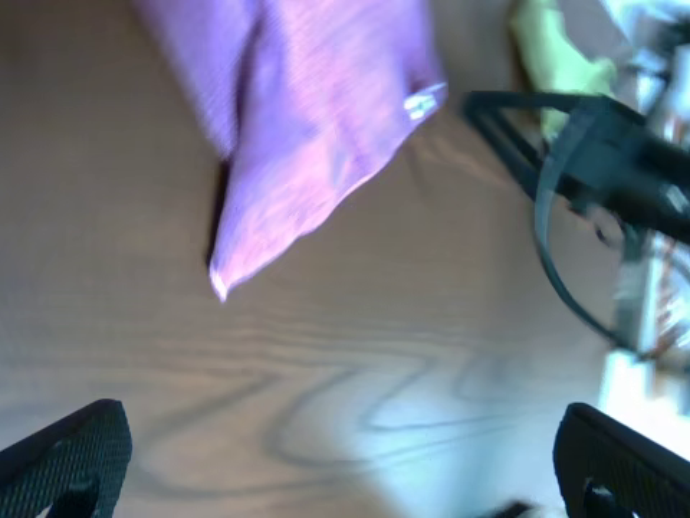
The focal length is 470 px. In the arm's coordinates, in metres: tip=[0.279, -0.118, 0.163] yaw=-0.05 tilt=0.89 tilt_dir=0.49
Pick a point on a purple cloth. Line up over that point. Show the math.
Purple cloth: at (302, 72)
Spot straight below the gripper: (64, 318)
Offset right in the image ≈ 0.137 m
Offset up in the image ≈ 0.143 m
Image right, in the arm's axes = (cos(yaw), sin(yaw)) = (cos(-0.05), sin(-0.05)) = (0.999, -0.050)
Image up, in the arm's axes = (-sin(yaw), cos(yaw)) = (0.050, 0.999)
Move = offset right × image right + offset up × image up = 0.137 × (0.999, -0.050) + 0.143 × (0.050, 0.999) = (0.144, 0.136) m
New position = tip + move = (0.279, -0.118) + (0.144, 0.136) = (0.423, 0.018) m
Length of the move = √(0.144² + 0.136²) = 0.198 m
Lined up before moving (within 0.02 m)? 0.198 ≥ 0.02, so no
